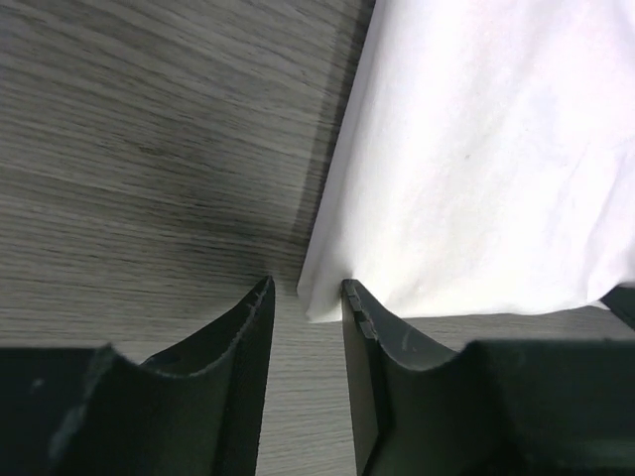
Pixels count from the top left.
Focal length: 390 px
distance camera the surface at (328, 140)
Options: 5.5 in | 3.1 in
5.5 in
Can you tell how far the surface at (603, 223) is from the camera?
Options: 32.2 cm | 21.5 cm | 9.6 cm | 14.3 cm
21.5 cm
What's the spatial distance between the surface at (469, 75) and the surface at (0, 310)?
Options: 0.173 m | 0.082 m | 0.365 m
0.173 m
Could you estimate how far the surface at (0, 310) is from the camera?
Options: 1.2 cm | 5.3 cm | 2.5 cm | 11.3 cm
11.3 cm
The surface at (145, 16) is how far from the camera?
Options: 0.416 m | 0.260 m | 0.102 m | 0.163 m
0.102 m
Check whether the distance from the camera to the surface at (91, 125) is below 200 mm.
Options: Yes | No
Yes
